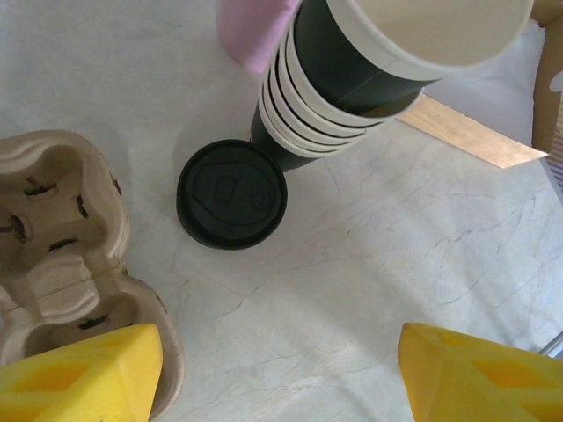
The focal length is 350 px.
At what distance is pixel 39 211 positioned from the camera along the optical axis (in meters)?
0.267

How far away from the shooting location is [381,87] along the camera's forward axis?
6.30 inches

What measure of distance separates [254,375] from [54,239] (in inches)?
8.31

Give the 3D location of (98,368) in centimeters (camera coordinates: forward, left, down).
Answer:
(6.7, 3.5, 3.1)

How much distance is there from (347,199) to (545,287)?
0.295m

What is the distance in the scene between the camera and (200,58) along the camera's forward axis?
35.6 cm

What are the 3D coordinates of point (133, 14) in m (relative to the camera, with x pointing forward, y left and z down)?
(0.344, 0.144, -0.199)

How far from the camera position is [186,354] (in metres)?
0.313

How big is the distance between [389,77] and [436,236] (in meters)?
0.301

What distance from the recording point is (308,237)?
1.183 ft

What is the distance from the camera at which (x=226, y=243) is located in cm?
27.0

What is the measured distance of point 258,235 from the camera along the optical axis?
10.85 inches

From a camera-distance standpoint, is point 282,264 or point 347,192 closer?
point 282,264

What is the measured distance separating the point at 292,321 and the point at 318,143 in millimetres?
192

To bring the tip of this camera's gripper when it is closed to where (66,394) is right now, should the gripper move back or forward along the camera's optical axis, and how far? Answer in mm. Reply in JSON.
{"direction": "back", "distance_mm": 32}

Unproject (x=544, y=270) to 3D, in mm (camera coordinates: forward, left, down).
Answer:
(441, -347, 75)

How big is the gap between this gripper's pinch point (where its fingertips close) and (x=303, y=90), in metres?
0.143

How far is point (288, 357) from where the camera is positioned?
33.8 centimetres

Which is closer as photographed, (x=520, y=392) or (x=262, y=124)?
(x=520, y=392)

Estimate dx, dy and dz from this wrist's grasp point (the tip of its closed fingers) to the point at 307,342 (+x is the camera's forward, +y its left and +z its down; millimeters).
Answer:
(252, -30, 95)

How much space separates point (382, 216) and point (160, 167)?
0.241 m

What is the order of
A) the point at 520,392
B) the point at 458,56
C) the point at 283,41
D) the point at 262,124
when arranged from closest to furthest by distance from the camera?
the point at 520,392
the point at 458,56
the point at 283,41
the point at 262,124

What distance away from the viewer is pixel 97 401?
0.063m

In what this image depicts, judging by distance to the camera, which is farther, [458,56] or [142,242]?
[142,242]

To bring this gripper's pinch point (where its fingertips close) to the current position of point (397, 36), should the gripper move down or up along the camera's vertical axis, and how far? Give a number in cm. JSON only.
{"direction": "up", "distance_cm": 10.3}

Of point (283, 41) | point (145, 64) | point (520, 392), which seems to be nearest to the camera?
point (520, 392)

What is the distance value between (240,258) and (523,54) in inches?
17.73
